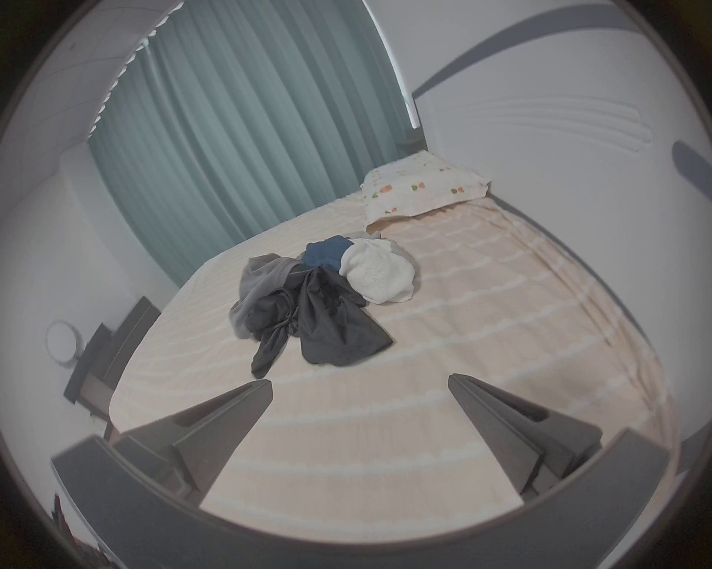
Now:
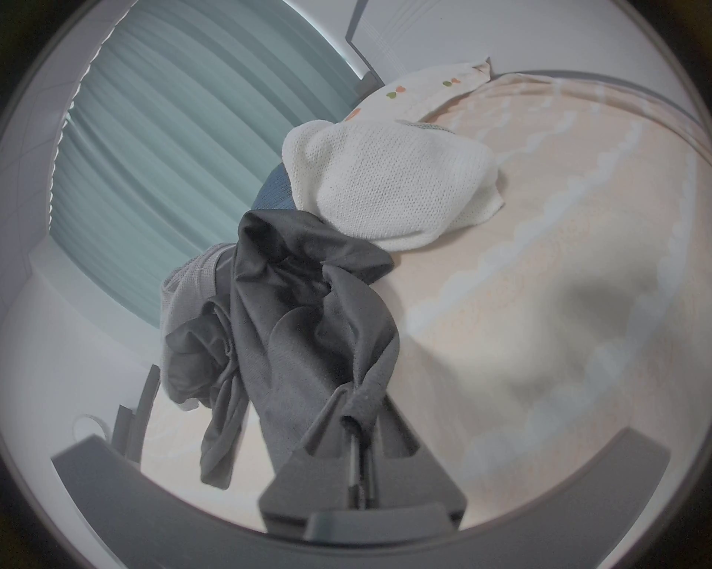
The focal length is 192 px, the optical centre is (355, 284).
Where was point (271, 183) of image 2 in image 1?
[327, 243]
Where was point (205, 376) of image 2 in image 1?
[266, 323]
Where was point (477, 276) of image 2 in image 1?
[386, 319]
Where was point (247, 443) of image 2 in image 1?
[283, 356]
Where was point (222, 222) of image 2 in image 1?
[255, 199]
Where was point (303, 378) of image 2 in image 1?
[327, 330]
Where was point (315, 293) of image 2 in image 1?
[333, 303]
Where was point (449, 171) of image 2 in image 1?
[391, 285]
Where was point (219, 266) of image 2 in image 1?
[290, 274]
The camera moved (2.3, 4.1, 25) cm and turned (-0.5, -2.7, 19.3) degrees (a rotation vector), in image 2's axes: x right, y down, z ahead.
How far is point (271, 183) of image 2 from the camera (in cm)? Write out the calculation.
Same point in image 1: (327, 243)
Lens distortion: too large to triangulate
Depth by eye ≈ 19.5 cm
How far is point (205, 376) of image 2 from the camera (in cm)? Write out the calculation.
Same point in image 1: (266, 323)
Lens distortion: too large to triangulate
Depth by eye ≈ 15.5 cm
